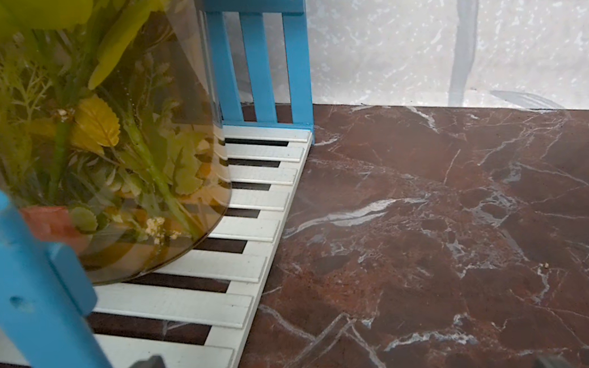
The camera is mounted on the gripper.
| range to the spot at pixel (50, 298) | 9.8 cm |
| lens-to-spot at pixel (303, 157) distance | 35.2 cm |
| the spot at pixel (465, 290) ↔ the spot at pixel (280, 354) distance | 12.5 cm |
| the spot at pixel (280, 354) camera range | 23.0 cm |
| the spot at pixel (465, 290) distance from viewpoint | 24.5 cm |
